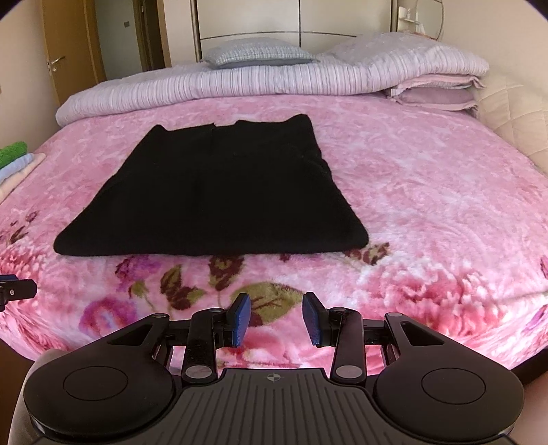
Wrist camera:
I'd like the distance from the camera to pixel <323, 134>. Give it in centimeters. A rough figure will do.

57 centimeters

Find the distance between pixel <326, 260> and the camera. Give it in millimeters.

280 millimeters

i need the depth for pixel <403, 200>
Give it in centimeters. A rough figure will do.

36 centimeters

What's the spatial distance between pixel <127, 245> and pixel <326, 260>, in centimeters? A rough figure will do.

24 centimeters

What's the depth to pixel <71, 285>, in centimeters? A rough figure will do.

26 centimeters

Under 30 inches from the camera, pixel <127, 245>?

yes

